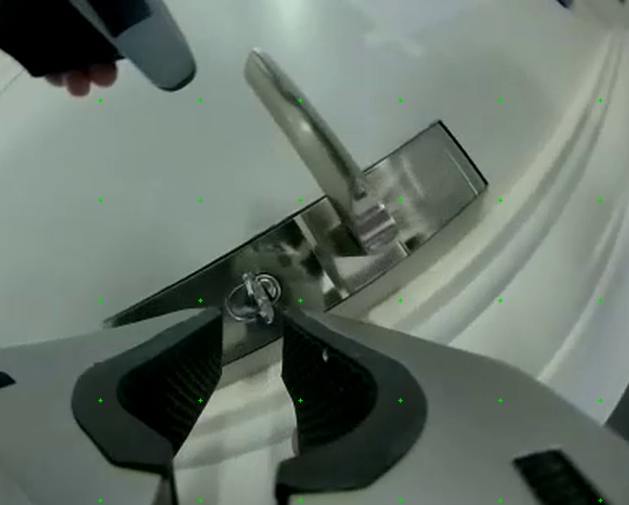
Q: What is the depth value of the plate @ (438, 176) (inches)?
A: 7 inches
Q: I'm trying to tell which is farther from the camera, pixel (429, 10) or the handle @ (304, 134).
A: Pixel (429, 10)
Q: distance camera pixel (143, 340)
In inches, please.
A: 3 inches
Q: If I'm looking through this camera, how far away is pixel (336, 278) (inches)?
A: 7 inches
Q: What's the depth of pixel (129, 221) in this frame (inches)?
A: 6 inches
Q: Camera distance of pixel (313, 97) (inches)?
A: 7 inches
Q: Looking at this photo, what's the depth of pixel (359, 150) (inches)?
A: 7 inches
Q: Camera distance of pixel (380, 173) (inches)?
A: 7 inches
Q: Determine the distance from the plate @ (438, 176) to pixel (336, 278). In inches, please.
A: 4 inches
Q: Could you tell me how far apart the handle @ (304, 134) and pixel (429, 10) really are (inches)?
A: 11 inches
